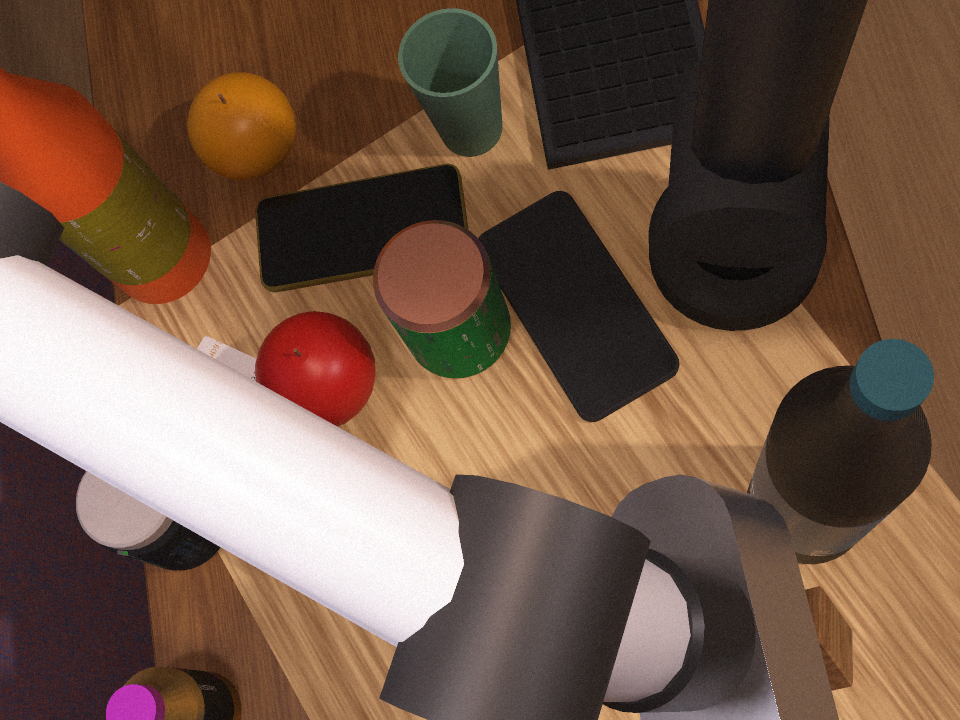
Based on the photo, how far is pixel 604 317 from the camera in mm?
803

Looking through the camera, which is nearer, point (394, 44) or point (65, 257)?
point (394, 44)

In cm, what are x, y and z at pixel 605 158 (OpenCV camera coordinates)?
(9.0, -14.5, 84.6)

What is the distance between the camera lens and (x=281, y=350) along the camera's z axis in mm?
761

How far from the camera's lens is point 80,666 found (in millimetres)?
1152

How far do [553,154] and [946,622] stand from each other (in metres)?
0.403

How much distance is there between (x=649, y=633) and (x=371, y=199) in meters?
0.527

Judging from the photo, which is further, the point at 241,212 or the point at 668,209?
the point at 241,212

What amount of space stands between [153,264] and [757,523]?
485mm

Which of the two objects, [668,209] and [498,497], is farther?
[668,209]

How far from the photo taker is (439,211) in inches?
33.23

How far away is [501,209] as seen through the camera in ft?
2.777

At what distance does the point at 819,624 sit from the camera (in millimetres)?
538

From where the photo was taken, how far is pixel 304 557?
0.356m

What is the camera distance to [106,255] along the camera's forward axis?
2.541ft

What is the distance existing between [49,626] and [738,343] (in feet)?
2.335

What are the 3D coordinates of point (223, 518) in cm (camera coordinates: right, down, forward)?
(-7.8, 4.8, 36.0)
